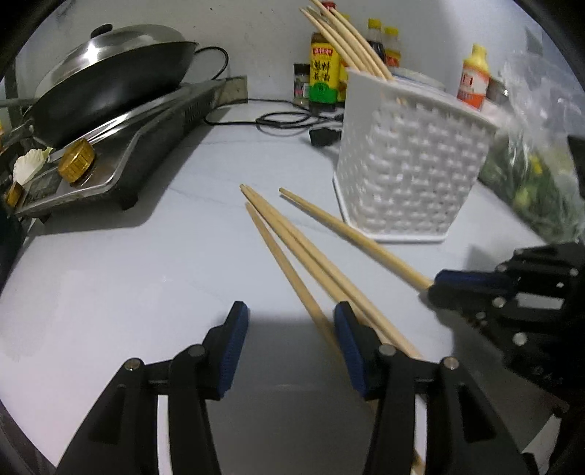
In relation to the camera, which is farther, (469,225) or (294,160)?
(294,160)

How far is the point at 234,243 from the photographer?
0.17m

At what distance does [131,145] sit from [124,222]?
3.31 inches

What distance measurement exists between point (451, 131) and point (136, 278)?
23.7 centimetres

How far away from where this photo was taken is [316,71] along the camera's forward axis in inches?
13.29

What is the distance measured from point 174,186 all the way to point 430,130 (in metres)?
0.24

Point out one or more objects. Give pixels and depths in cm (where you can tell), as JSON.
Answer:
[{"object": "lidded wok", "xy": [110, 73]}, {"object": "pale counter", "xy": [128, 263], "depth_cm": 15.2}, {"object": "stove", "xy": [154, 124], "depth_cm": 16.4}]

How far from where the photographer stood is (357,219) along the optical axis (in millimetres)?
161

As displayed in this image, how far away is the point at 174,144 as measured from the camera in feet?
0.92

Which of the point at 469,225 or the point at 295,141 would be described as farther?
the point at 295,141

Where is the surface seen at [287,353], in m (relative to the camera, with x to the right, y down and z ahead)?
(-0.001, 0.057, 0.114)

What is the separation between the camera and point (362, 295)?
0.13 meters

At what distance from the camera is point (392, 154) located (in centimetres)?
11.0

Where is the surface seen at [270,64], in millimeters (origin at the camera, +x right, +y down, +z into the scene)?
(-46, -451, 407)

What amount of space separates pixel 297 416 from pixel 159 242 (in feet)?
0.54

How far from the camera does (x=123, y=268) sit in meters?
0.15

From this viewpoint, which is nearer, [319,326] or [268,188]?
[319,326]

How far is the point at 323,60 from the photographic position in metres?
0.31
